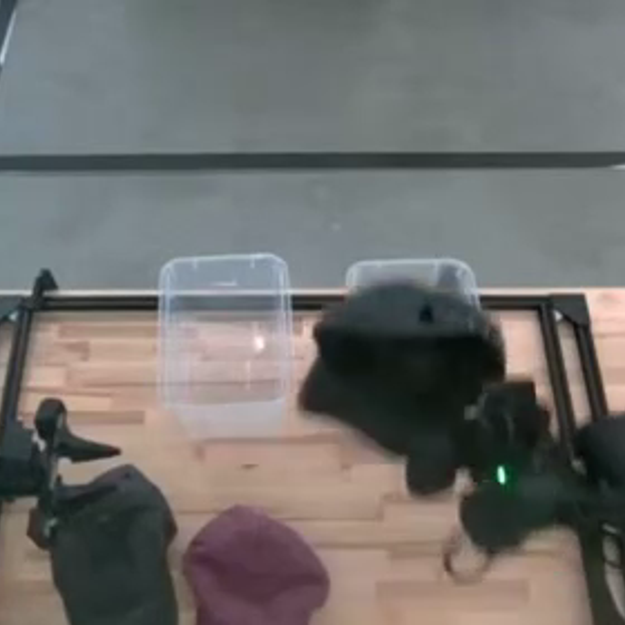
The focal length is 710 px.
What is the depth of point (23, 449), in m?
0.81
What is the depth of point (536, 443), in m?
0.69
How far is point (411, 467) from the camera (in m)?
0.69
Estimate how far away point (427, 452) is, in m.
0.68
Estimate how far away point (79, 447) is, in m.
0.89
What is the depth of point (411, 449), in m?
0.69
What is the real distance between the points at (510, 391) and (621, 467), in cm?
12.6
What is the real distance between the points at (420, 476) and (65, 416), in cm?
48.4
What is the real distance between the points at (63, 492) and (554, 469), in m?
0.55
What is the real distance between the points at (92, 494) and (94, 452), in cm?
5.8
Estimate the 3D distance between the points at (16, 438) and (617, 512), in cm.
62.2
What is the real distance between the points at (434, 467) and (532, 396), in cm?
11.9
